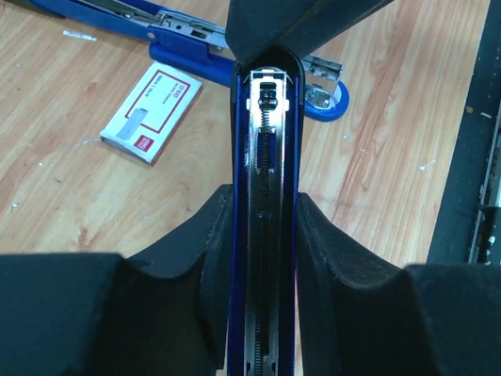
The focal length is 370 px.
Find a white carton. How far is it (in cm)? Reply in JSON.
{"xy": [139, 130], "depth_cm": 24.3}
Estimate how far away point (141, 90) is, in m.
0.25
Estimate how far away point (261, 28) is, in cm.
12.3
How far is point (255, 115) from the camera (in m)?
0.13
